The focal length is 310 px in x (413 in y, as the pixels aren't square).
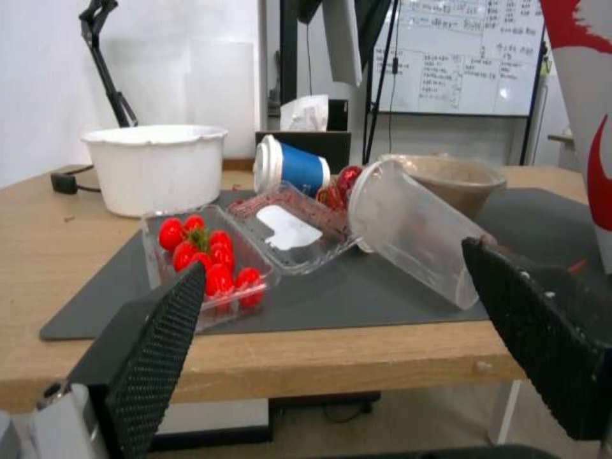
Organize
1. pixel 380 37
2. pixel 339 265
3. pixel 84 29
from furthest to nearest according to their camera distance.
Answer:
pixel 380 37 → pixel 84 29 → pixel 339 265

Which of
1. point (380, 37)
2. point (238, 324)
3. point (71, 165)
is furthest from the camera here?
point (380, 37)

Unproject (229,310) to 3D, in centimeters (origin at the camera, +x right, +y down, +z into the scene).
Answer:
(-6.4, 4.7, 25.2)

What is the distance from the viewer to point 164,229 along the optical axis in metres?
0.35

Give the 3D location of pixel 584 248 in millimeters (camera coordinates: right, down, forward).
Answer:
(346, 14, 385)

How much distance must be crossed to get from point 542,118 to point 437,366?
3.50 m

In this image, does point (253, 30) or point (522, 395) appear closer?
point (253, 30)

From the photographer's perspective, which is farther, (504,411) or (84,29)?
(504,411)

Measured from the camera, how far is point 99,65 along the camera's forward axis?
66.1 centimetres

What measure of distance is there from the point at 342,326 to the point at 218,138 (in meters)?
0.34

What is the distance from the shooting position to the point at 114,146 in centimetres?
41.7

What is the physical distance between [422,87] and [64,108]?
253.8 cm

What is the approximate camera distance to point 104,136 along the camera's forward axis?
526mm

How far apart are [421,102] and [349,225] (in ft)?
8.60

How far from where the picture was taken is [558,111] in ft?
9.30

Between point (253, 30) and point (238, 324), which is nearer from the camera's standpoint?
point (238, 324)

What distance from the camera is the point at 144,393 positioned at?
77 mm

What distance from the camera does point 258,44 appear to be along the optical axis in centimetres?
76.1

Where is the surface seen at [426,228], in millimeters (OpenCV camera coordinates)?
(108, -4, 285)

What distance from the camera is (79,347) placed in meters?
0.23

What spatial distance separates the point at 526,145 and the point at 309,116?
10.149 ft

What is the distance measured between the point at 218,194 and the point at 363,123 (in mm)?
2459

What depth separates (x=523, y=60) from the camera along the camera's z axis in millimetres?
2676
